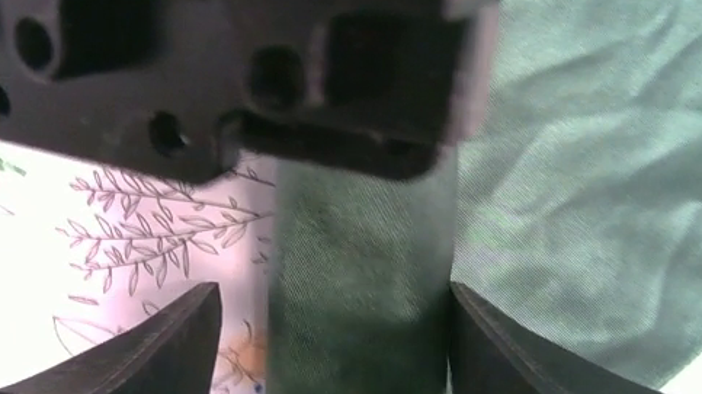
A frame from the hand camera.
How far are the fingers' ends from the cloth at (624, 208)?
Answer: about 9.3 cm
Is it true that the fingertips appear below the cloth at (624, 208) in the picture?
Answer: yes
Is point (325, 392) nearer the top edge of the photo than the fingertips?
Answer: no
